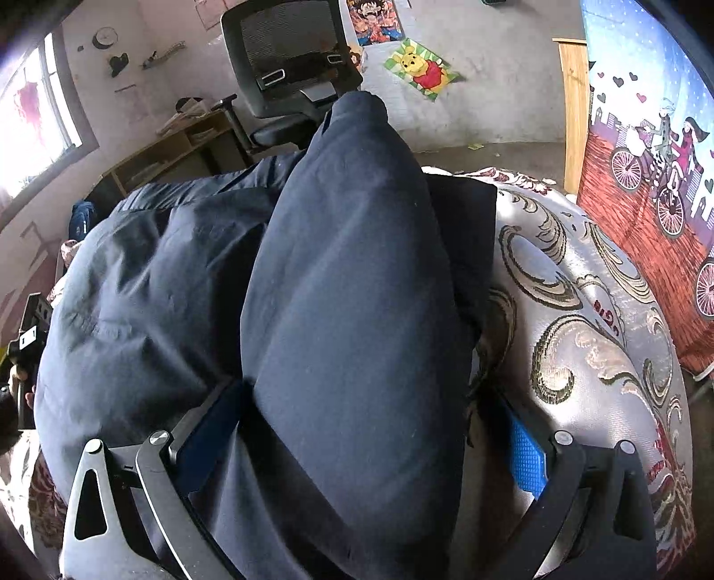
Question: Give me the range from the camera to the low wooden shelf. Answer in centimeters. Number only. (Use can't see it if it's out of view.)
Answer: 93

